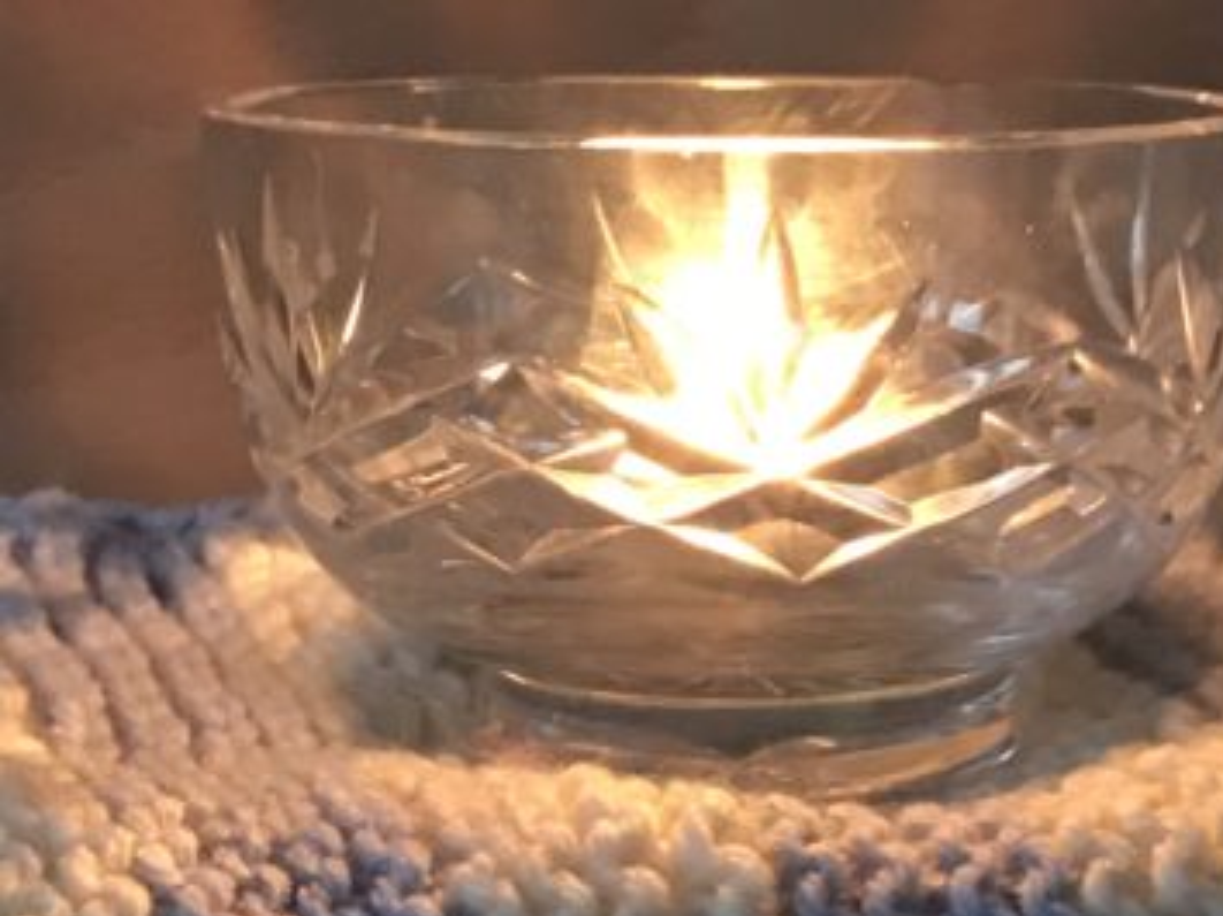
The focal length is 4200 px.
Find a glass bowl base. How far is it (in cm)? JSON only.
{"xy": [772, 731], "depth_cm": 42.5}
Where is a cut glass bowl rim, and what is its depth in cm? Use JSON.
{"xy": [827, 139], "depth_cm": 42.1}
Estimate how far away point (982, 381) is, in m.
0.420
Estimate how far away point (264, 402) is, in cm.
43.7
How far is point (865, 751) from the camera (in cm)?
42.5
